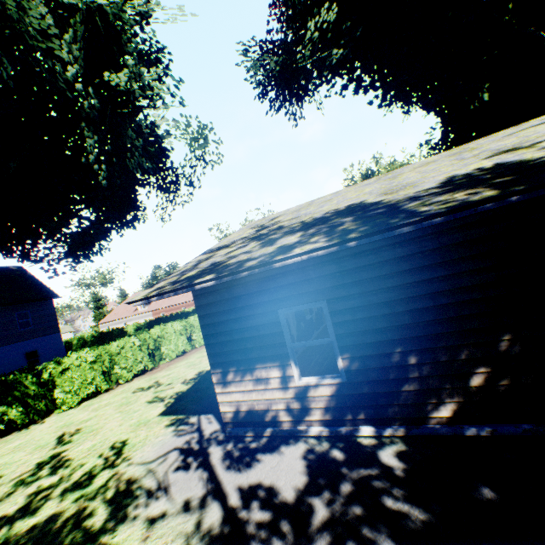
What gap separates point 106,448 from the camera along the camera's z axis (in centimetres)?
739

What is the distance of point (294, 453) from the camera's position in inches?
205

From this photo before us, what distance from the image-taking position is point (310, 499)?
4055mm

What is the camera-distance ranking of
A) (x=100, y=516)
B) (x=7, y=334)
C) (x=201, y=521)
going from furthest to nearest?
(x=7, y=334) > (x=100, y=516) > (x=201, y=521)

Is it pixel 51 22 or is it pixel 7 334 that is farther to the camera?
pixel 7 334

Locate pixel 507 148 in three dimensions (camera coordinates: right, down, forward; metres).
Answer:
(4.67, -2.47, 5.43)

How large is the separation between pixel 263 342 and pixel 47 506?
5.42m

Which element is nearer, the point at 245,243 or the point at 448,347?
the point at 448,347

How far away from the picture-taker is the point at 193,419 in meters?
7.80

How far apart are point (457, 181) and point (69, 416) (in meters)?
14.8

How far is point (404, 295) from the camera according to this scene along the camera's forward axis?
4.73 m

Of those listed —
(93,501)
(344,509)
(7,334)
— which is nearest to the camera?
(344,509)

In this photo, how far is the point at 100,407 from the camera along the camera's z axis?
36.6 feet

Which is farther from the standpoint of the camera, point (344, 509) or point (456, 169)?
point (456, 169)

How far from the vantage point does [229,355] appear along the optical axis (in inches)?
246

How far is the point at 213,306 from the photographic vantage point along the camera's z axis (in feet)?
20.8

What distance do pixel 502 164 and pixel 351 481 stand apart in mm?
5503

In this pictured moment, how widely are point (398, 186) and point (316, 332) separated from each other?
9164 mm

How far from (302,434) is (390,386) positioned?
2.06 metres

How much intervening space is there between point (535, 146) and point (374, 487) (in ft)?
20.0

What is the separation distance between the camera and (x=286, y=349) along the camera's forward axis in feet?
18.6

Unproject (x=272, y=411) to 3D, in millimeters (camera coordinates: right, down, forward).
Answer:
(9, 3020, 5910)

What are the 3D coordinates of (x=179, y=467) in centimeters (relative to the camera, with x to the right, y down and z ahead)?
(-194, 406, 566)
